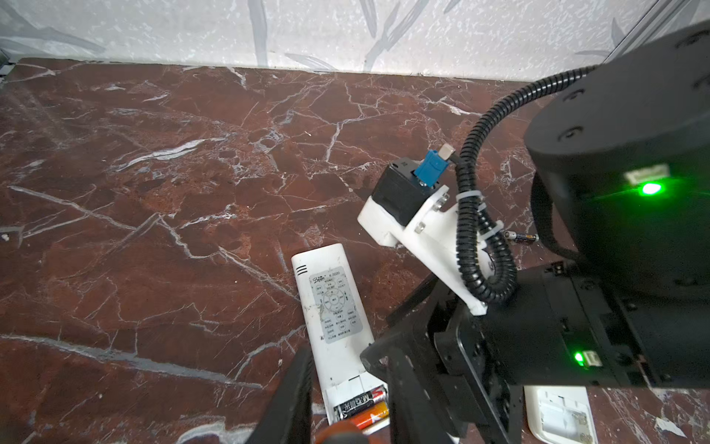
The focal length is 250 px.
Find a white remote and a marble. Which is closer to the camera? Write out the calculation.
White remote: at (334, 312), depth ≈ 23.0 cm
Marble: at (176, 176), depth ≈ 30.0 cm
Depths: 23.0 < 30.0
Closer to the camera: white remote
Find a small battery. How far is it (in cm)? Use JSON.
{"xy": [363, 401], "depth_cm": 20.3}
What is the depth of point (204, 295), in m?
0.238
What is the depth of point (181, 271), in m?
0.245
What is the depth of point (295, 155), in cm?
34.5
